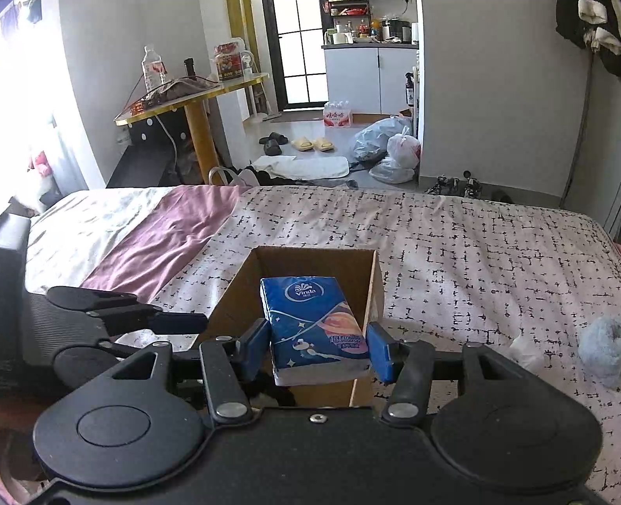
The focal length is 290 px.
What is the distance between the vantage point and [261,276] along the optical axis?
0.385 metres

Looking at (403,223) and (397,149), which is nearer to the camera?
(403,223)

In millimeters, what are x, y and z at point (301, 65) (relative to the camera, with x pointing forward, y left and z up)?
(2751, 116, 2051)

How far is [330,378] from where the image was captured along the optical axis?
4.85 inches

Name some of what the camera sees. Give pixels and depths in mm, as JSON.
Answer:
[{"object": "bed", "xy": [467, 252], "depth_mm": 454}, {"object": "pack", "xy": [310, 323], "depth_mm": 140}, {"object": "box", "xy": [375, 287], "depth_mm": 290}]

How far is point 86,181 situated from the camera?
136.9 cm

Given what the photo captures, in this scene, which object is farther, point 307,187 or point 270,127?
point 270,127

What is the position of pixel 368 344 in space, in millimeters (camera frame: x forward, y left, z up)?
(128, -27, -42)

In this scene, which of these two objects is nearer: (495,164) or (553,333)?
(553,333)

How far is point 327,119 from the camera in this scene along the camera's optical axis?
2434 millimetres

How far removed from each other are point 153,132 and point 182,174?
0.895 feet

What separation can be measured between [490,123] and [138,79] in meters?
1.999

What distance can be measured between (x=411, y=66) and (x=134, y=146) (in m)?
2.217

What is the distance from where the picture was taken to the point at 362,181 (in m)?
1.627

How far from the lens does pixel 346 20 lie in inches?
87.23

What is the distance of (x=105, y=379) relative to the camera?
5.8cm

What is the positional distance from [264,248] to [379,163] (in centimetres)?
144.2

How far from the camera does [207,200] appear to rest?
0.702 m
